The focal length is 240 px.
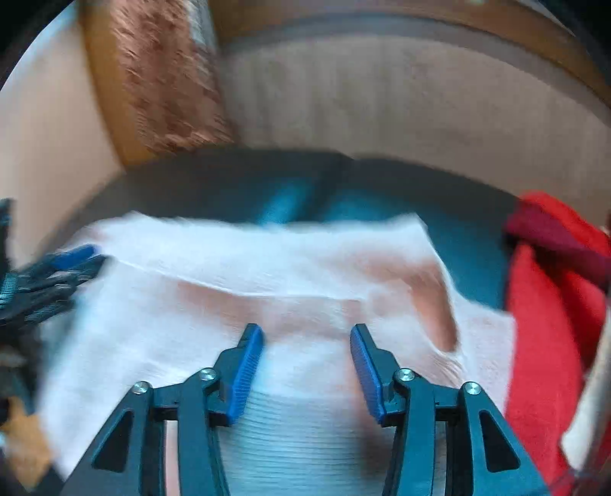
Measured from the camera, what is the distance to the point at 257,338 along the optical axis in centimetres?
10.9

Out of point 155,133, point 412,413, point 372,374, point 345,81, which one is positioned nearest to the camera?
point 412,413

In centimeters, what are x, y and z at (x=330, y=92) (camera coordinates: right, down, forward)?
(5.9, -40.9, 46.0)

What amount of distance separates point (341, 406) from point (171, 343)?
0.363 ft

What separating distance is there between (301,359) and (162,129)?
0.839m

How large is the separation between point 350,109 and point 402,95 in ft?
0.440

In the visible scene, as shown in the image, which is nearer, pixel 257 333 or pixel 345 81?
pixel 257 333

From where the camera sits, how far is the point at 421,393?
60 mm

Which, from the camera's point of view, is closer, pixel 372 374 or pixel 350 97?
pixel 372 374

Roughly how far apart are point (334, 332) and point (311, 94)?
1.914 feet

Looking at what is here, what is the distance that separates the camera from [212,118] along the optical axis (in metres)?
0.520

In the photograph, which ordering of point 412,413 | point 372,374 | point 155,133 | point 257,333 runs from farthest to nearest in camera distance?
point 155,133 → point 257,333 → point 372,374 → point 412,413

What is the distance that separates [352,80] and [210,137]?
0.423 metres

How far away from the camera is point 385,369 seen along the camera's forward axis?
77 millimetres

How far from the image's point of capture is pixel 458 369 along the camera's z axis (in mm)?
95

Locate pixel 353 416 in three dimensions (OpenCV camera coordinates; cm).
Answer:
(2.3, 7.6, 9.4)

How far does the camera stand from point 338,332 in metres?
0.128

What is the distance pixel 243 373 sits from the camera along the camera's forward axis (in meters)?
0.080

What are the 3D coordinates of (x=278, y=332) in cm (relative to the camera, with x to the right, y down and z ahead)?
(-1.6, 4.2, 13.0)

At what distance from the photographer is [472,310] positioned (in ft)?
0.420

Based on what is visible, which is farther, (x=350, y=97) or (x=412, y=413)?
(x=350, y=97)

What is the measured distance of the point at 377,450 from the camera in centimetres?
8.0

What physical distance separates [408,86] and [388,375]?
0.547 metres
